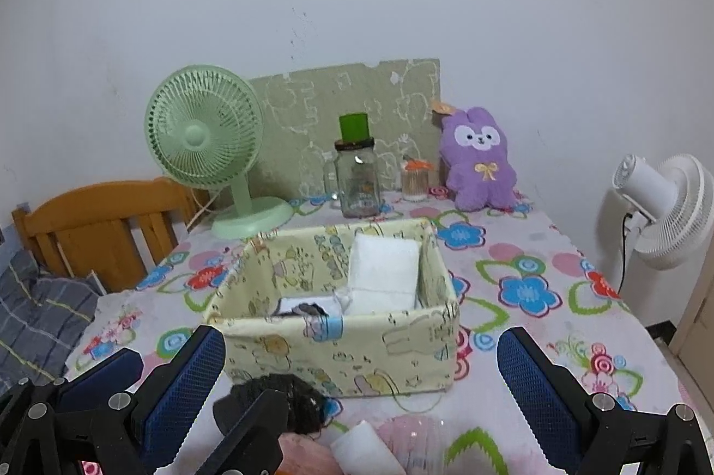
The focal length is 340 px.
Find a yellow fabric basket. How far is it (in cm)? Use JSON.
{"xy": [364, 351], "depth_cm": 23.5}
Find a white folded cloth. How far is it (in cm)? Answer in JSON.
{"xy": [381, 273], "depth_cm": 32.9}
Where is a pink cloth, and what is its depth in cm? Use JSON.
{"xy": [309, 458], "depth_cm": 21.0}
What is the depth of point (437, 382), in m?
0.25
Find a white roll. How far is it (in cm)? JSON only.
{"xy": [365, 452], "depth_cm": 19.6}
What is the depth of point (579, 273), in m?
0.38
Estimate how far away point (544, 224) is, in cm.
51.2
